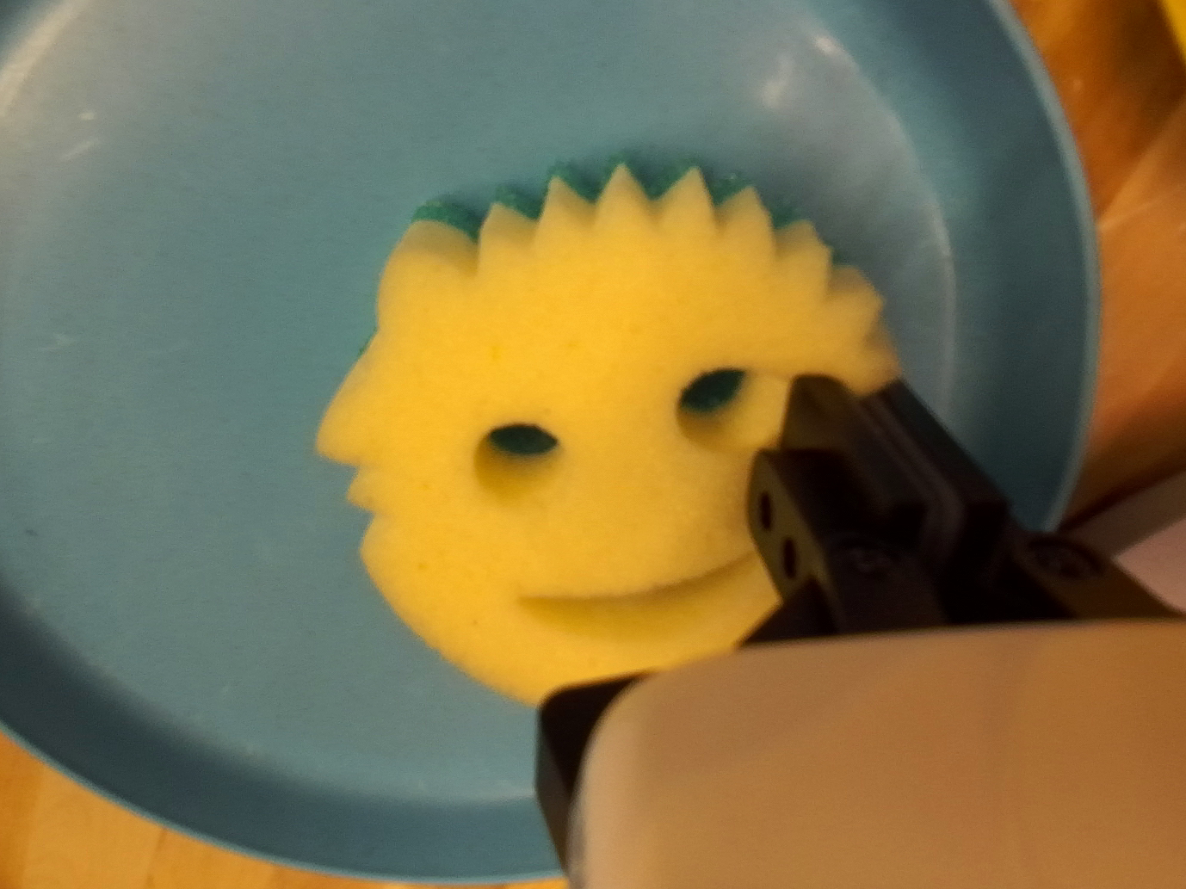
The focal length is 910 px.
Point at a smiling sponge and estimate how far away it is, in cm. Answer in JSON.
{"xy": [555, 414], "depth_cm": 15.2}
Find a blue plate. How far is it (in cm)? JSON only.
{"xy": [96, 188], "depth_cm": 17.2}
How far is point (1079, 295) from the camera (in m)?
0.161
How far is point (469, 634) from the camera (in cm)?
17.3
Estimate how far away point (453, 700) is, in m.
0.239
